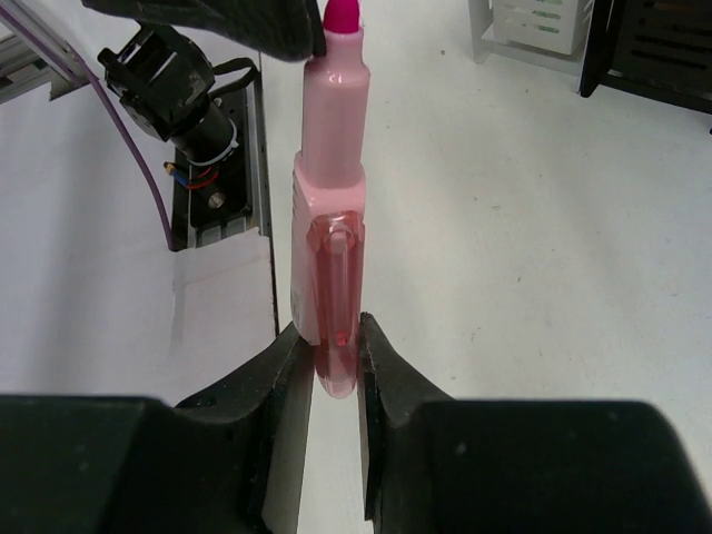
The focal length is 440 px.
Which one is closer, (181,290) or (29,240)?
(181,290)

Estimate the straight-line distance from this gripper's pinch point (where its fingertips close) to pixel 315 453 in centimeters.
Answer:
21.3

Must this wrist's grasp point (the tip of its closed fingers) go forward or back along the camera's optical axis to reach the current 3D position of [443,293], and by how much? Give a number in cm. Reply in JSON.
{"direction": "forward", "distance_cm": 19.6}

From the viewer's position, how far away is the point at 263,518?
0.226 ft

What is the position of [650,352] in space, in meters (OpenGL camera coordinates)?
(0.193, -0.051, -0.283)

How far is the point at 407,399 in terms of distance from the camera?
0.076 meters

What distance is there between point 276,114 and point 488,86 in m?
0.233

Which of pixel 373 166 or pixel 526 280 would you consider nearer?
pixel 526 280

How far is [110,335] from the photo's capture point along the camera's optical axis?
1.458ft

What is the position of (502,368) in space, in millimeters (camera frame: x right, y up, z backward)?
(104, -67, -308)

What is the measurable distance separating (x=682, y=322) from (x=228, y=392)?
31.4 cm

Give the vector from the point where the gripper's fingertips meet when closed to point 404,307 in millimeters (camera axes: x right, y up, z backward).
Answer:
(45, -11, -201)

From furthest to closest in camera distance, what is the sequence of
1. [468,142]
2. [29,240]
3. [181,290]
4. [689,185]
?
[29,240]
[181,290]
[468,142]
[689,185]

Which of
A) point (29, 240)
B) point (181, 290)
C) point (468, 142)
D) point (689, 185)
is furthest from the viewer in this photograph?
point (29, 240)

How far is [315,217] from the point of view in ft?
0.282

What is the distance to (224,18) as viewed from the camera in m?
0.065

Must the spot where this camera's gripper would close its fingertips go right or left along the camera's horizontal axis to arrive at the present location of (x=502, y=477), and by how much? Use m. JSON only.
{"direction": "right", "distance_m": 0.017}

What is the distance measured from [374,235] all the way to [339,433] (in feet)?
0.551

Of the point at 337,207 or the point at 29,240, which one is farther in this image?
the point at 29,240

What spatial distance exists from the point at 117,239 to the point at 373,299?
329mm

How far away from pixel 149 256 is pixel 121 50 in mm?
205

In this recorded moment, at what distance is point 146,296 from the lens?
0.450 m

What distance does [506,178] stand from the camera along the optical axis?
0.369 metres

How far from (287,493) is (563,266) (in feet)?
0.982

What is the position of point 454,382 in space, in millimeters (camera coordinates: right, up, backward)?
(71, -78, -315)

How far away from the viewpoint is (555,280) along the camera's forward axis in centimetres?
32.1

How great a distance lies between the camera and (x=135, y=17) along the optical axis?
8.8 cm
